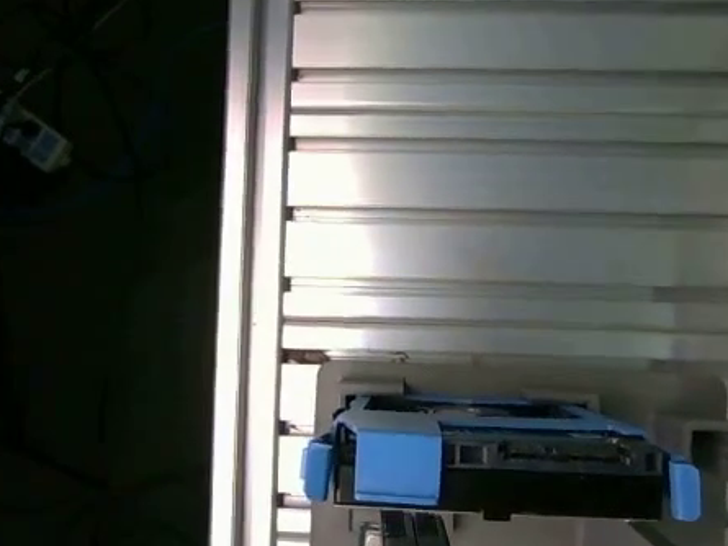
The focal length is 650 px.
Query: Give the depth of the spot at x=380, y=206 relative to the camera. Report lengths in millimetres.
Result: 361 millimetres
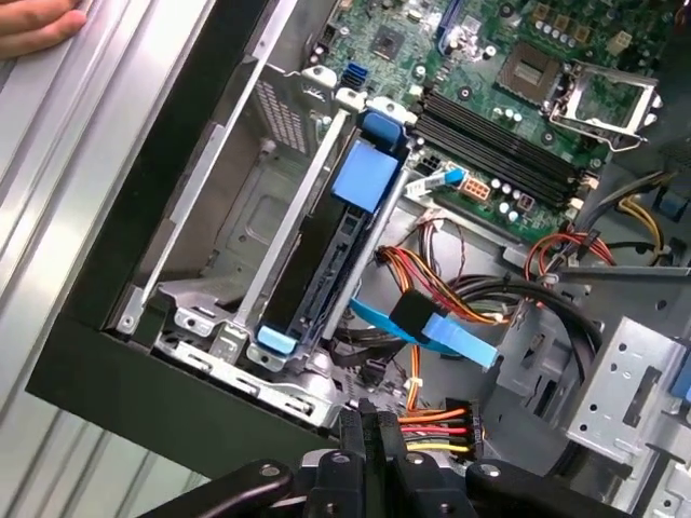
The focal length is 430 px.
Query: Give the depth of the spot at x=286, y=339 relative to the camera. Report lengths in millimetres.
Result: 189 millimetres
